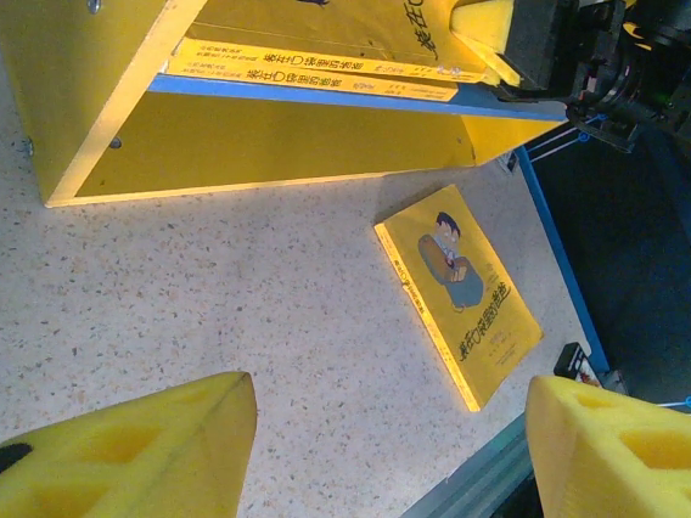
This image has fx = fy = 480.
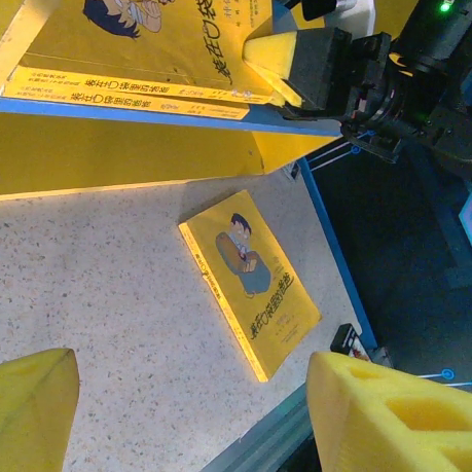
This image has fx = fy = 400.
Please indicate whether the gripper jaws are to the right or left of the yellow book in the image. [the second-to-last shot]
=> Right.
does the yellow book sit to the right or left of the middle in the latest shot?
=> Left.
